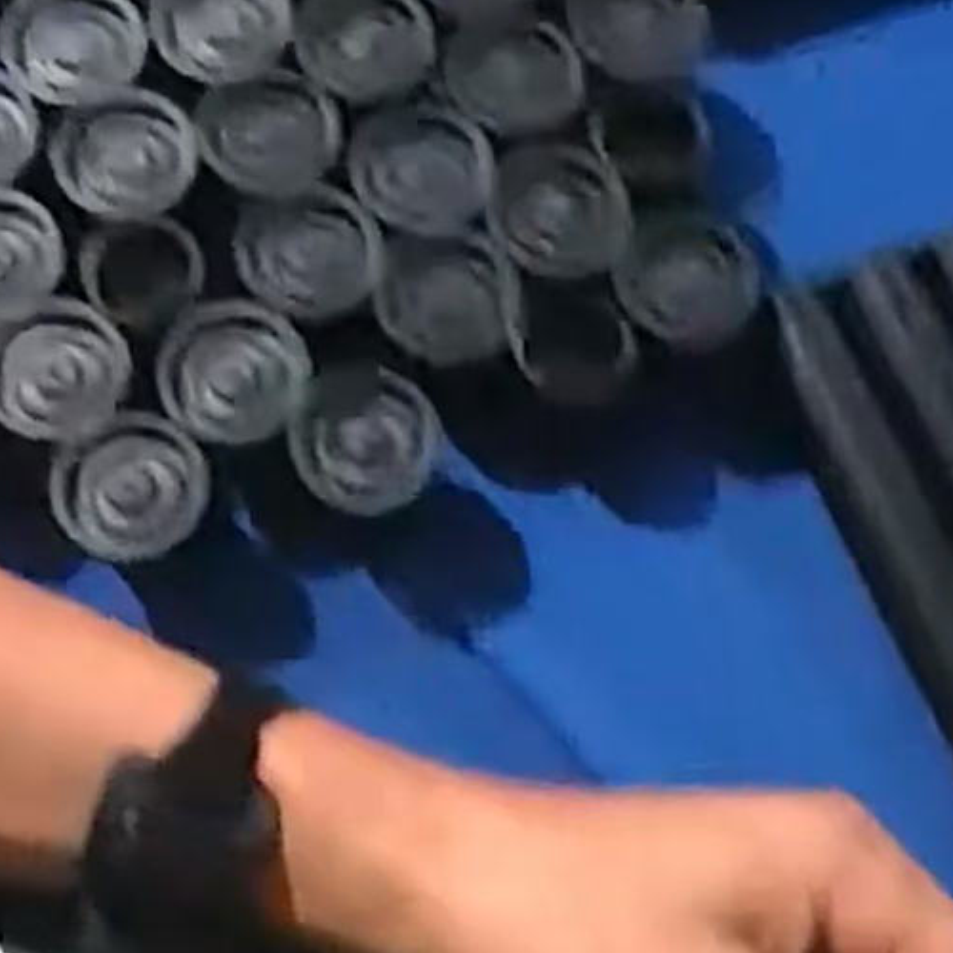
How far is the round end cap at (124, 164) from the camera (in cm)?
38.8
